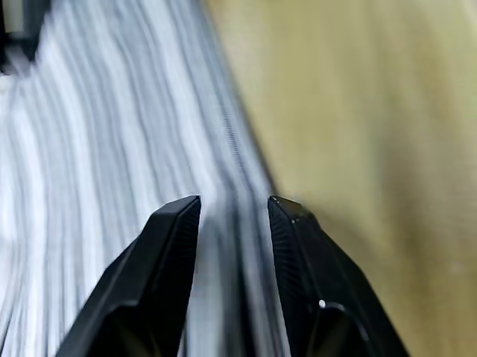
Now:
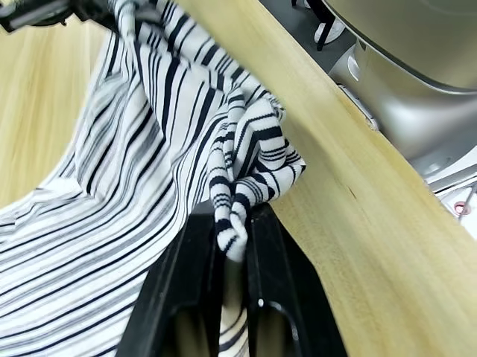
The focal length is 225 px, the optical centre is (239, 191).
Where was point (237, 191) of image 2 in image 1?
moved
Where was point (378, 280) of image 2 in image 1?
out of view
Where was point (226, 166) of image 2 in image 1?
moved
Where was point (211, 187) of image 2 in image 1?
moved
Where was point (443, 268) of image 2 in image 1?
out of view
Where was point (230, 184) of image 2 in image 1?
moved
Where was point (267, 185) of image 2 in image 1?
moved
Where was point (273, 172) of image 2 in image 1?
moved
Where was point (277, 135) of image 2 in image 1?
moved
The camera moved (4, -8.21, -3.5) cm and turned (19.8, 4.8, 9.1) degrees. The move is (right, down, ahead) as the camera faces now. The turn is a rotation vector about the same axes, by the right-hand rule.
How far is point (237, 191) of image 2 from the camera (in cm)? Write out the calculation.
Match in image 1: it moved, so can't triangulate
Estimated depth ~ 7.5 cm
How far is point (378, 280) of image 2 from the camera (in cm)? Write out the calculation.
Match in image 1: out of view, so can't triangulate
Estimated depth ~ 12.1 cm
